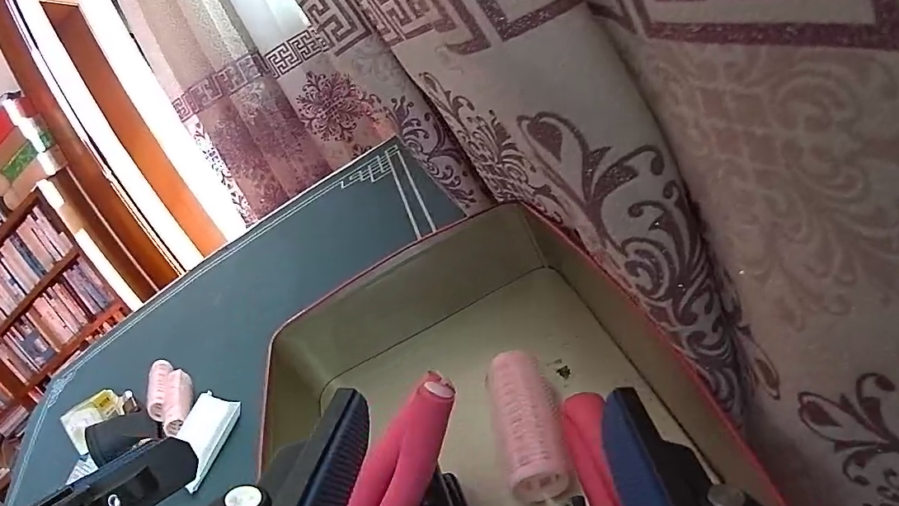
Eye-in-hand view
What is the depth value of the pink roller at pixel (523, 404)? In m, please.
0.215 m.
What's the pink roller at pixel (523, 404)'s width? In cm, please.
2.7 cm.
